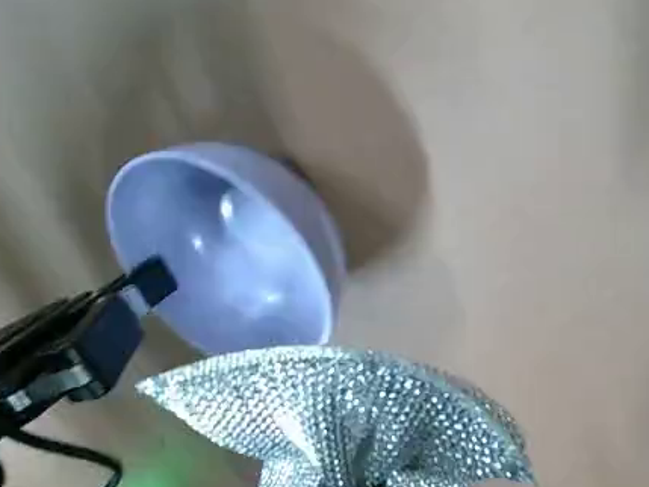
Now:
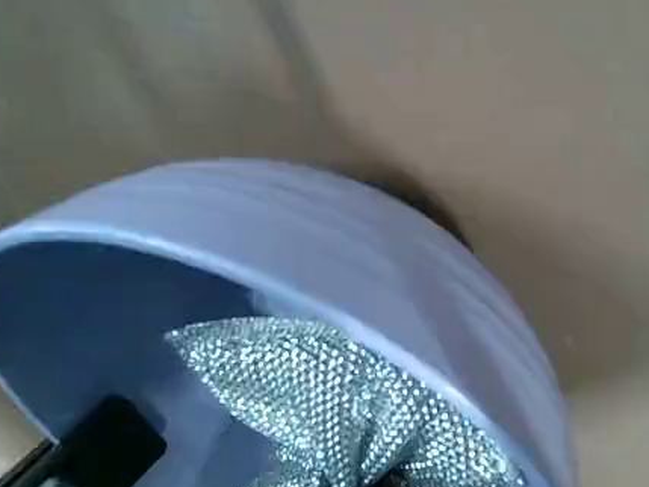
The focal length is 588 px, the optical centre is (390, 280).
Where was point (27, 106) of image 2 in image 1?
[108, 117]
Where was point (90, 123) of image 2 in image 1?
[139, 126]
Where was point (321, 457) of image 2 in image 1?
moved
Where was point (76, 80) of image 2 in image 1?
[137, 107]
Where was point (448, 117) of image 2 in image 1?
[296, 133]
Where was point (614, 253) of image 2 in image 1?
[363, 192]
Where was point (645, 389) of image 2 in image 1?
[388, 261]
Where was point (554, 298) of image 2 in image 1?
[345, 215]
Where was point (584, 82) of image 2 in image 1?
[341, 123]
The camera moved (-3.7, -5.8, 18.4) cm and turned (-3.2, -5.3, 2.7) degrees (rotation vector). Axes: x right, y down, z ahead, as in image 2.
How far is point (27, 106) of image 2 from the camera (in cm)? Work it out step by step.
Same point in image 1: (108, 117)
Lens distortion: small
Corrected for the turn = (108, 117) rotated by (3.2, 5.3, -2.7) degrees = (160, 100)
Disparity in x = 160 - 27 = 133 px
Pixels from centre = 160 - 390 = -230 px
Depth = (focal length * move right - pixels from centre * move ahead) / disparity = (588 * (-3.7) - (-230) * 18.4) / 133 = (-2175.6 - (-4232)) / 133 = 2056.4 / 133 = 15.5 cm
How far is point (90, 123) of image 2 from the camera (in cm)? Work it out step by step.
Same point in image 1: (139, 126)
Lens distortion: small
Corrected for the turn = (139, 126) rotated by (3.2, 5.3, -2.7) degrees = (190, 107)
Disparity in x = 190 - 90 = 100 px
Pixels from centre = 190 - 390 = -200 px
Depth = (focal length * move right - pixels from centre * move ahead) / disparity = (588 * (-3.7) - (-200) * 18.4) / 100 = (-2175.6 - (-3680)) / 100 = 1504.4 / 100 = 15.0 cm
